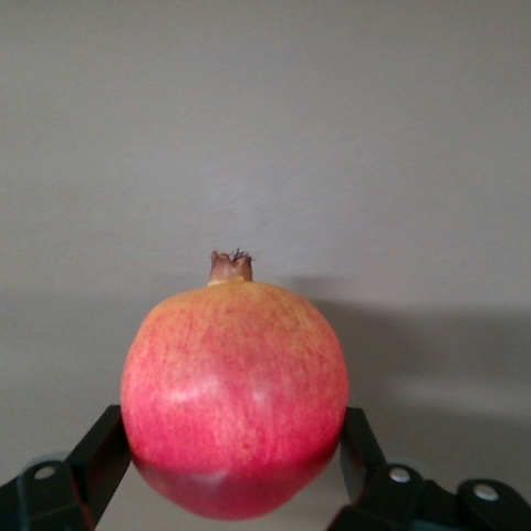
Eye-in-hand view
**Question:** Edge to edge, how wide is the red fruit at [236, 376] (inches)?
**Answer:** 2.9 in

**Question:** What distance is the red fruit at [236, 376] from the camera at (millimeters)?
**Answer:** Maybe 115 mm.

